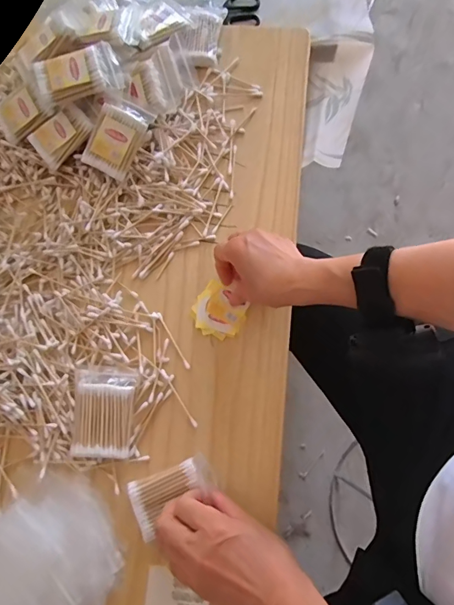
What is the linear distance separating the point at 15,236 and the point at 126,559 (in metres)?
0.373

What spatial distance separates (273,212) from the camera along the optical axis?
0.518m

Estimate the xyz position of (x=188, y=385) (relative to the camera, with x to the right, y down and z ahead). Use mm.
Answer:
(-41, 88, 463)

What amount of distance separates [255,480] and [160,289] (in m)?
0.228

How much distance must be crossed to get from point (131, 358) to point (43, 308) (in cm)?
11.7

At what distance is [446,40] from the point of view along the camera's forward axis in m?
1.097

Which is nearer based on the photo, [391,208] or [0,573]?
[0,573]

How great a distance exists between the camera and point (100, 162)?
0.495m

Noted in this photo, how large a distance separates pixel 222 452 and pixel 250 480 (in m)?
0.038

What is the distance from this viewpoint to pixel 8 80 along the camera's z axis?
560 mm

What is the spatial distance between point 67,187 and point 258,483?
399 millimetres

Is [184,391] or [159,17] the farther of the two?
[159,17]

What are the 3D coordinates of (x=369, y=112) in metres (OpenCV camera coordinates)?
(0.350, -0.469, 1.072)

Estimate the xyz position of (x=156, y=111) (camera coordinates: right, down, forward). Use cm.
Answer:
(-8.1, -21.9, 50.0)

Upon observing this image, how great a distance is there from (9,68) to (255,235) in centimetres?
42.0

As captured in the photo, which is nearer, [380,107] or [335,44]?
[335,44]

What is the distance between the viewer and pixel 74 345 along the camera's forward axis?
47.3 cm

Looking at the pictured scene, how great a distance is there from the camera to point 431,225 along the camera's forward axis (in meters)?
0.979

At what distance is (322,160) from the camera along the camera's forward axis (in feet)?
2.919

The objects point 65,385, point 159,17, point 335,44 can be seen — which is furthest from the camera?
point 335,44

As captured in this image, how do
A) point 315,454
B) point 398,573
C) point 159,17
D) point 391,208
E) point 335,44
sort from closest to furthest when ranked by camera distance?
point 398,573 → point 159,17 → point 335,44 → point 315,454 → point 391,208

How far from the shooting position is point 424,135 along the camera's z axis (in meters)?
1.064

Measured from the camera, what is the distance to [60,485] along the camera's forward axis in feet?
1.452
